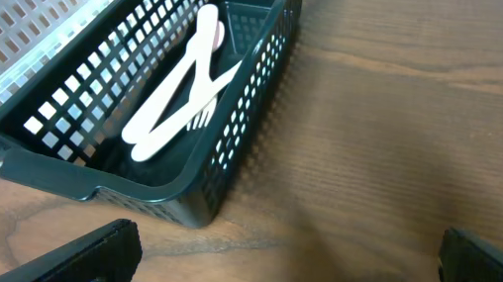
Taken left-right from the claw, the black basket seen at column 50, row 133 is located 0.157 m to the left.
The white plastic fork seen at column 207, row 13 is located 0.305 m from the end effector's fingertips.
